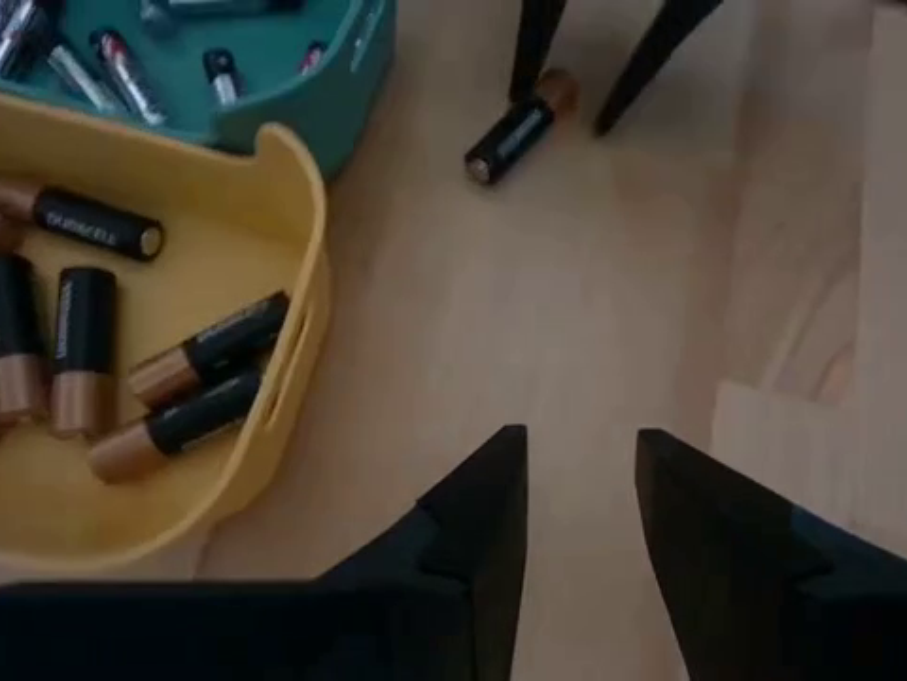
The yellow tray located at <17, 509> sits 158 mm from the gripper's fingertips.
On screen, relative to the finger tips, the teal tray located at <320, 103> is higher.
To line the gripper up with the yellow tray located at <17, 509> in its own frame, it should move 146 mm to the left and 41 mm down.
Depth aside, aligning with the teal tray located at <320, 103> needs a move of 65 mm to the left and 61 mm up.
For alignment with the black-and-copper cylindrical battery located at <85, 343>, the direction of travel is left.
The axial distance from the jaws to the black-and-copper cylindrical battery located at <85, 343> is 61 mm.
